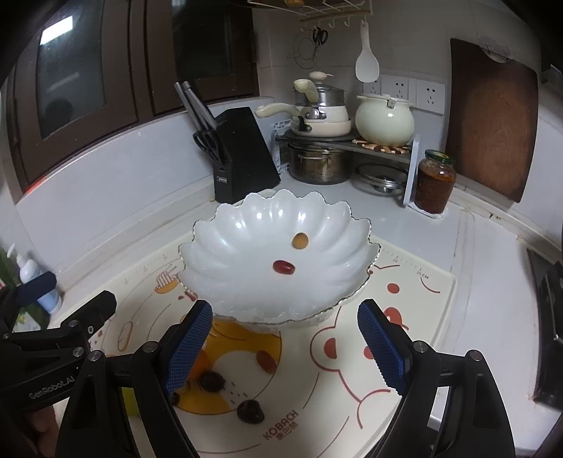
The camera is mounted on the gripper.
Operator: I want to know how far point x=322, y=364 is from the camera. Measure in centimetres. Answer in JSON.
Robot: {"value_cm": 22.2}
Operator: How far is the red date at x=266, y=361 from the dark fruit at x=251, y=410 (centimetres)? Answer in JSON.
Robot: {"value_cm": 7.1}
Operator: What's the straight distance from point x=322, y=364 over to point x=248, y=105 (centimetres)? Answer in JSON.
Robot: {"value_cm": 64.2}
